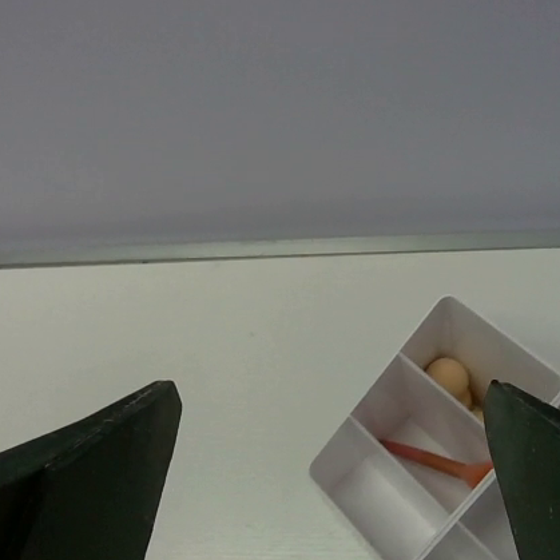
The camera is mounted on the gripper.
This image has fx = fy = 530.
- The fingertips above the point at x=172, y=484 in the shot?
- yep
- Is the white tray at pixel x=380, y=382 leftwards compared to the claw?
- nope
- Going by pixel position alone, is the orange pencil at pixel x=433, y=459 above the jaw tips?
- nope
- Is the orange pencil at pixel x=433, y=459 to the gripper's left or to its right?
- right
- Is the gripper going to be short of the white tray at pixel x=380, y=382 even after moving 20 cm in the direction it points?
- nope
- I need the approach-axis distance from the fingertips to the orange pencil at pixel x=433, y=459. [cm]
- 9.2 cm
